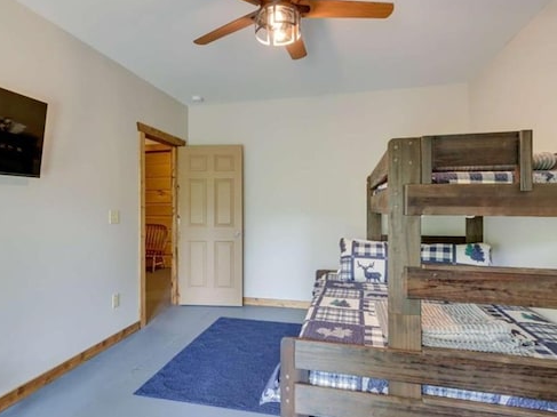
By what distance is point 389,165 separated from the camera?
4.87 ft

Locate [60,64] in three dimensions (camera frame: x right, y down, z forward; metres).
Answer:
(-1.55, -1.02, 2.31)

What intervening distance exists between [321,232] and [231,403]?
226 centimetres

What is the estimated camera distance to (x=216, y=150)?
13.2 feet

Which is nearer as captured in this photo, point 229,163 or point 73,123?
point 73,123

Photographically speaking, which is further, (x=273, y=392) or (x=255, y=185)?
(x=255, y=185)

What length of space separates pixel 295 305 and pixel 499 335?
8.36ft

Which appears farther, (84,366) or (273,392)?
(84,366)

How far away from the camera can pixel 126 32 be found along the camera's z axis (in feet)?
7.80

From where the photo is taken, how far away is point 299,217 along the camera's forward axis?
3982 millimetres

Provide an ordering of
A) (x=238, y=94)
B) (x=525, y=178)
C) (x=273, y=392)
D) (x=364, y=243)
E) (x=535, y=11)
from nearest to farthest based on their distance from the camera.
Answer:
(x=525, y=178) → (x=273, y=392) → (x=535, y=11) → (x=364, y=243) → (x=238, y=94)

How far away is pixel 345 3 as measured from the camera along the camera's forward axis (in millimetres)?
1626

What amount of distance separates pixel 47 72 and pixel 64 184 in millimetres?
764

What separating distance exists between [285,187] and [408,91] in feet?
5.61

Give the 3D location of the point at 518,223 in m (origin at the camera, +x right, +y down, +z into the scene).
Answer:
(1.80, 0.11, 2.60)

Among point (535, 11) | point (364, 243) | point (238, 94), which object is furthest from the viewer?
point (238, 94)

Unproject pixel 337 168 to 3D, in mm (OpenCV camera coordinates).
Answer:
(675, -459, 3878)

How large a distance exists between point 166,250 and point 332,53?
490cm

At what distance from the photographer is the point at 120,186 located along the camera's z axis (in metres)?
2.97

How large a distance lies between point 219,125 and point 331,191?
64.1 inches

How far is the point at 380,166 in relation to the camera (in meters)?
2.06

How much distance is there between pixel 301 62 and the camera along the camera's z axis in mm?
2966

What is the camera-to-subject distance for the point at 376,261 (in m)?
3.02
